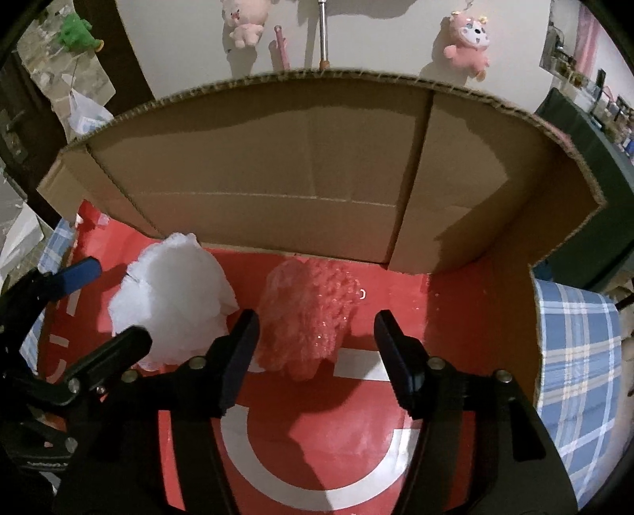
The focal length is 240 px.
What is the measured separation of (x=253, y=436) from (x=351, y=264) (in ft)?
0.477

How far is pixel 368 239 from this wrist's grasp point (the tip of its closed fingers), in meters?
0.059

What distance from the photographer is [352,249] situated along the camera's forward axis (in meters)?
0.165

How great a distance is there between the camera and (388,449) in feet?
0.388

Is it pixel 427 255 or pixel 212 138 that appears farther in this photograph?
pixel 427 255

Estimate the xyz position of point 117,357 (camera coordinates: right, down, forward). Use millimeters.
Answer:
(-87, 46, 74)

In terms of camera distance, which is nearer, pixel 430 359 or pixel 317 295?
pixel 430 359

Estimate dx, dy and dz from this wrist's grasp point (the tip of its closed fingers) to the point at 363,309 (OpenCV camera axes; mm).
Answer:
(33, 4, 39)

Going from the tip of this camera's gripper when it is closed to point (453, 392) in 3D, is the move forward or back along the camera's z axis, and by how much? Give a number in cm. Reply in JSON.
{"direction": "back", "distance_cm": 7.0}

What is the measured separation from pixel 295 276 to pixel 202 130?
3.55 inches

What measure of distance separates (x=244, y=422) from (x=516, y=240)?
0.674 feet

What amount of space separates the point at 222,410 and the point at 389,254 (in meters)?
0.137

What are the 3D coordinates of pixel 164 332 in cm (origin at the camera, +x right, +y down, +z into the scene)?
(-8.4, 4.4, 11.3)

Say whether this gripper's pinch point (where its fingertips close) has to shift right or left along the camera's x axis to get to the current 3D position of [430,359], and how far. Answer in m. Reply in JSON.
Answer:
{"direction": "right", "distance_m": 0.042}

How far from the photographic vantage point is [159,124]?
3.65 inches

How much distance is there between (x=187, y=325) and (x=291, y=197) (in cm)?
9.2

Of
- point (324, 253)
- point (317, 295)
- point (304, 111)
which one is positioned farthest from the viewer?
point (324, 253)

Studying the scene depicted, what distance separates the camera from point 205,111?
86 mm

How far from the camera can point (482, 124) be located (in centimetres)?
6.7

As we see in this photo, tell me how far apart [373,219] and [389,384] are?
0.356 ft

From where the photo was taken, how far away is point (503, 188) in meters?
0.088

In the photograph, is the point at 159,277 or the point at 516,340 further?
the point at 159,277

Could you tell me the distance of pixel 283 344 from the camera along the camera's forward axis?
12.8cm

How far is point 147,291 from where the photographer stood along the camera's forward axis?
0.113m

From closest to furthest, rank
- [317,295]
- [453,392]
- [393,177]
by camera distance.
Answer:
1. [453,392]
2. [393,177]
3. [317,295]

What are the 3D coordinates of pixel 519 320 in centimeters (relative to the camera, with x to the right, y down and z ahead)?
(10.6, 3.5, 9.0)

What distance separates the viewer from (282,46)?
2.083ft
